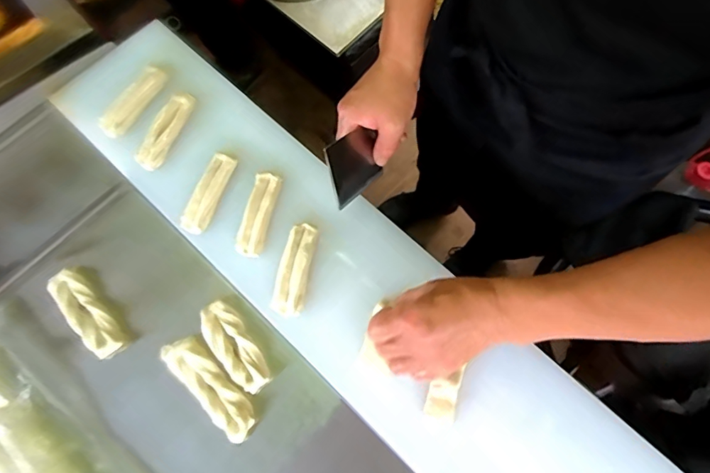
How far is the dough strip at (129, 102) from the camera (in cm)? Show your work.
Opposite edges: (164, 69), (104, 133)
True size: about 11.8 cm
Apparent size = sqrt((164 - 104)^2 + (133 - 69)^2) = 88 px
Focal length: about 470 px
Distance = focal length * true size / apparent size = 470 * 11.8 / 88 = 63.0 cm
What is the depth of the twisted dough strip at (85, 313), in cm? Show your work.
Opposite edges: (62, 269), (117, 353)
True size: about 11.8 cm
Apparent size = sqrt((117 - 62)^2 + (353 - 269)^2) = 100 px
Distance = focal length * true size / apparent size = 470 * 11.8 / 100 = 55.5 cm
